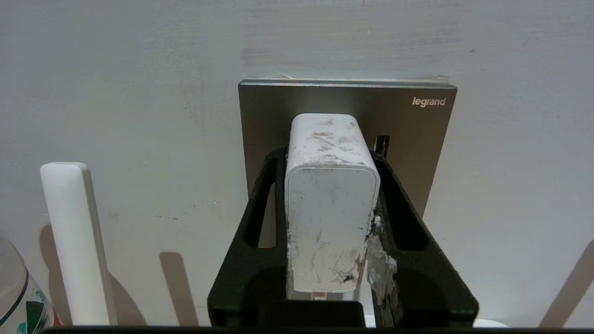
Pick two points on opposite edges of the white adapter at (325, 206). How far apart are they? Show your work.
Physical size ≈ 3.1 cm
Endpoints: (285, 206), (376, 206)
Apparent size = 376 - 285 = 91 px
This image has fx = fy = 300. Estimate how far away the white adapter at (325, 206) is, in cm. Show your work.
Distance = focal length * physical size / apparent size = 300 * 3.1 / 91 = 10.2 cm
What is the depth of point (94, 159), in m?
0.15
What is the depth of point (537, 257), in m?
0.17
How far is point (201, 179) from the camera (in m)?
0.15
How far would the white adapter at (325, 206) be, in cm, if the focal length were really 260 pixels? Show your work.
Distance = focal length * physical size / apparent size = 260 * 3.1 / 91 = 8.9 cm
